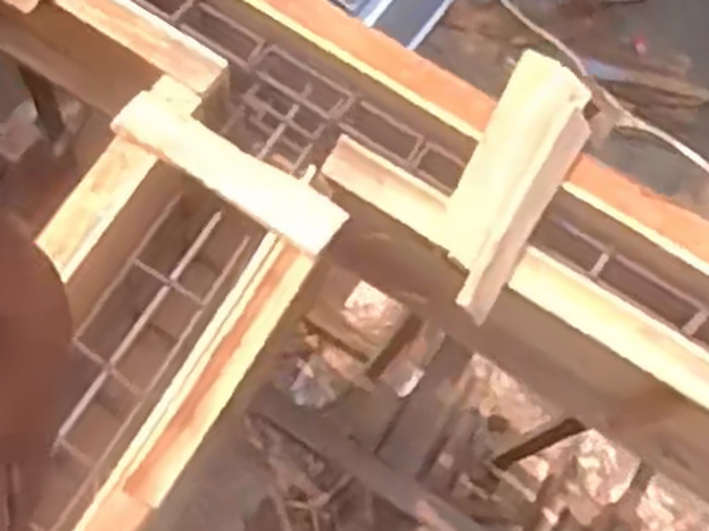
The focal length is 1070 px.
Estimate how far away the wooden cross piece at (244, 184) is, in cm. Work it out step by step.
Endpoints: (127, 104), (333, 235)
Real size ≈ 34.7 cm
Size in pixels = √((333 − 127)² + (235 − 104)²) = 244 px
Depth = focal length × real size / size in pixels = 1070 × 34.7 / 244 = 152.2 cm
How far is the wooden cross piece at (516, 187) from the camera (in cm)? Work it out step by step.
Endpoints: (571, 70), (455, 301)
Real size ≈ 36.7 cm
Size in pixels = √((571 − 455)² + (301 − 70)²) = 258 px
Depth = focal length × real size / size in pixels = 1070 × 36.7 / 258 = 152.2 cm
